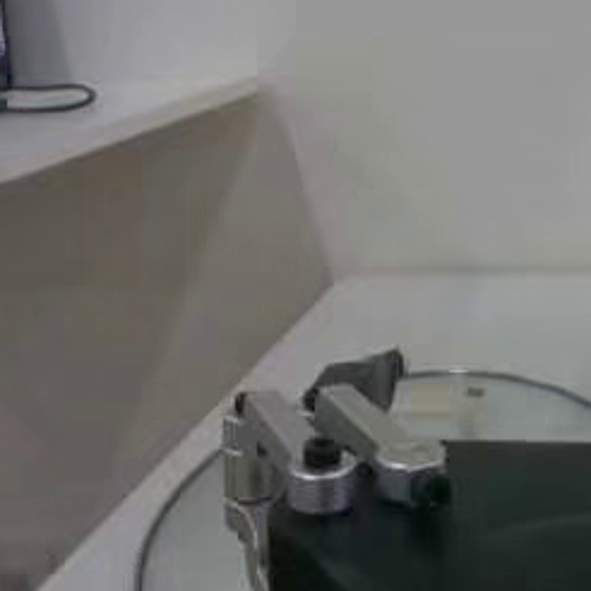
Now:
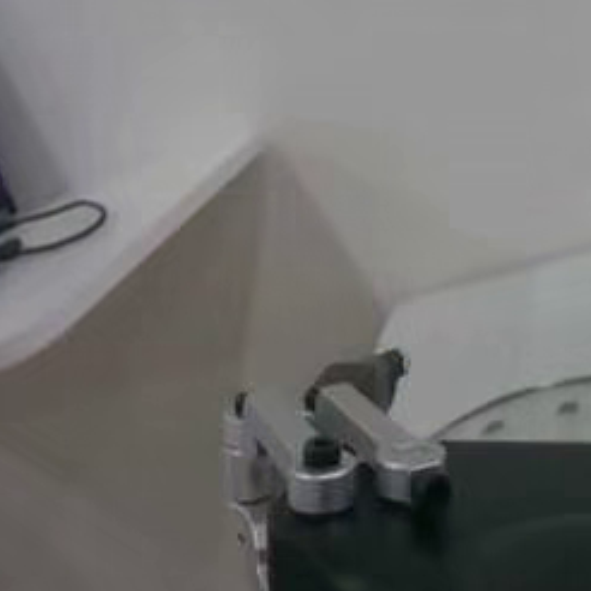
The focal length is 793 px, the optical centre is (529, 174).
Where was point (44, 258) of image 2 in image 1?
[25, 117]
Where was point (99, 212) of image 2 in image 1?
[89, 94]
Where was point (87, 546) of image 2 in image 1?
out of view
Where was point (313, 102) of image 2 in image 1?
[321, 59]
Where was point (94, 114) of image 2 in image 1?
[114, 15]
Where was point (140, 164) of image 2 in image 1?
[142, 74]
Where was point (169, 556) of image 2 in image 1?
[50, 469]
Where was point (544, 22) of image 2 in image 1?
[555, 42]
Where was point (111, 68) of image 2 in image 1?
out of view
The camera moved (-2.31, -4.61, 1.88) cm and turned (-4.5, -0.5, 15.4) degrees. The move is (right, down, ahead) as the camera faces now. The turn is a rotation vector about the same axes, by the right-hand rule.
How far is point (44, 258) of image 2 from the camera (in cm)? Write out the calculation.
Same point in image 1: (25, 117)
Lens distortion: too large to triangulate
Estimated depth: about 56.3 cm
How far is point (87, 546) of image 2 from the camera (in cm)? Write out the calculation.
Same point in image 1: out of view, so can't triangulate
Estimated depth: about 95.9 cm
